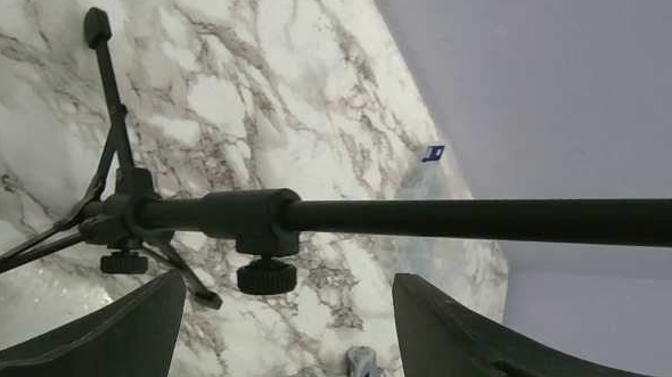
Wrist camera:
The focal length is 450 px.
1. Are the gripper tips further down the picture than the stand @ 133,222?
Yes.
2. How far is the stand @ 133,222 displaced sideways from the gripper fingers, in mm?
74 mm to the left, approximately.
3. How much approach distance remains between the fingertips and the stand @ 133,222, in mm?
Close to 50 mm.
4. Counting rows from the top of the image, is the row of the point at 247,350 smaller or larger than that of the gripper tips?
The row number is larger for the point at 247,350.
